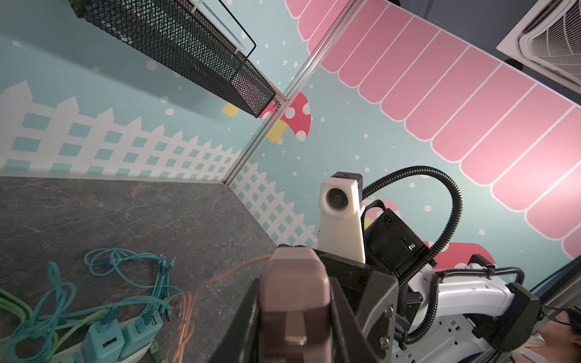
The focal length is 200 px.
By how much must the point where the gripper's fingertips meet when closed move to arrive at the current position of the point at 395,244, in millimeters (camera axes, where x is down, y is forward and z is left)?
(25, 144, -120)

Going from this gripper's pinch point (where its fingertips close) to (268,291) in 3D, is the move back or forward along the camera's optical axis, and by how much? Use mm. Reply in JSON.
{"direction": "back", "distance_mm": 20}

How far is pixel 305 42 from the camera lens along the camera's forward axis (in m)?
0.765

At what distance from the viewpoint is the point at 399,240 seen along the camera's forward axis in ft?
0.776

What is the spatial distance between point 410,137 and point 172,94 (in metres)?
0.749

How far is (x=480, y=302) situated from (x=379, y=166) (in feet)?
1.524

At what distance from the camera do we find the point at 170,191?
2.035 ft

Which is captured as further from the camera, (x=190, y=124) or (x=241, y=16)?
(x=190, y=124)

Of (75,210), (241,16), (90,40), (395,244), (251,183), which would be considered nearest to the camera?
(395,244)

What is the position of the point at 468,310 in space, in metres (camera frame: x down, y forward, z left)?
(0.203, 0.325, -0.279)

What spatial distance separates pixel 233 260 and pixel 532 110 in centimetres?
96.1

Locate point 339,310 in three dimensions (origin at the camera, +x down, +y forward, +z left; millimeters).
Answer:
(45, 72, -16)

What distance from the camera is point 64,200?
0.396 metres

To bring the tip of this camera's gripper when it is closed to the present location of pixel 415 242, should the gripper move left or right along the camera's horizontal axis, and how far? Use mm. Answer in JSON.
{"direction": "right", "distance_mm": 139}

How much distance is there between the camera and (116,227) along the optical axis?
0.424m

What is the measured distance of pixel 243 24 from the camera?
0.546 metres

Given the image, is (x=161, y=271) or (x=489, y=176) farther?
(x=489, y=176)

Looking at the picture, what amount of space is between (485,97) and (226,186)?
970 mm

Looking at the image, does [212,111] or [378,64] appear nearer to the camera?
[212,111]

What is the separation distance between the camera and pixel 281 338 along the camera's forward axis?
7.2 cm

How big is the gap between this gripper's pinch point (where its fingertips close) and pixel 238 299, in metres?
0.484

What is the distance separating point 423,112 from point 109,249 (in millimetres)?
901

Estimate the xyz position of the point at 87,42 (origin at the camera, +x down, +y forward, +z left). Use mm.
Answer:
(-222, 364, 372)

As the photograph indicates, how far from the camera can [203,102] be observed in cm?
61.7

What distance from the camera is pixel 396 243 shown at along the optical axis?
0.778 ft

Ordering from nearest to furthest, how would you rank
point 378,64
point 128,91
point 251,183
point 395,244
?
point 395,244, point 128,91, point 378,64, point 251,183

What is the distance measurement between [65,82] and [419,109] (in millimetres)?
915
